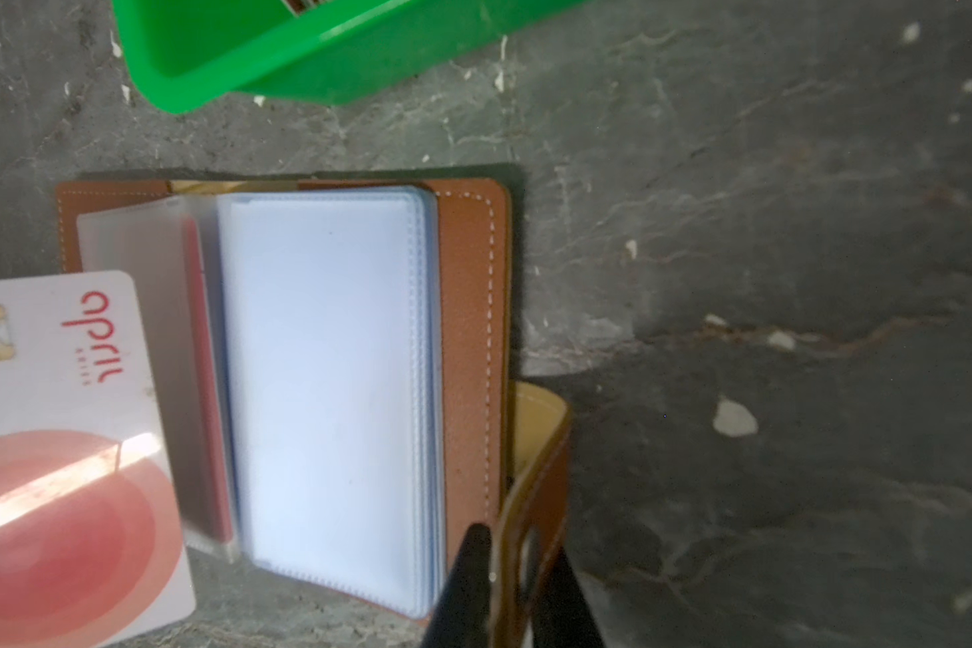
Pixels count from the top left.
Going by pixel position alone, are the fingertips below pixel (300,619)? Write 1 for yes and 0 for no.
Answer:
0
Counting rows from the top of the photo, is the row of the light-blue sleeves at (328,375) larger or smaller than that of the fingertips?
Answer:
smaller
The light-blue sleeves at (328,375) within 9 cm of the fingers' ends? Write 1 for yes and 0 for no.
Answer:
1
